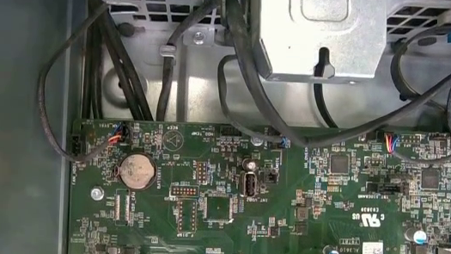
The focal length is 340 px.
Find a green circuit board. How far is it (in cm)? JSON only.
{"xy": [222, 201], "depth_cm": 20.6}
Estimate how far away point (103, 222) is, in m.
0.203
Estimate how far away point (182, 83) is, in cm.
22.1
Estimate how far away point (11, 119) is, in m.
0.137
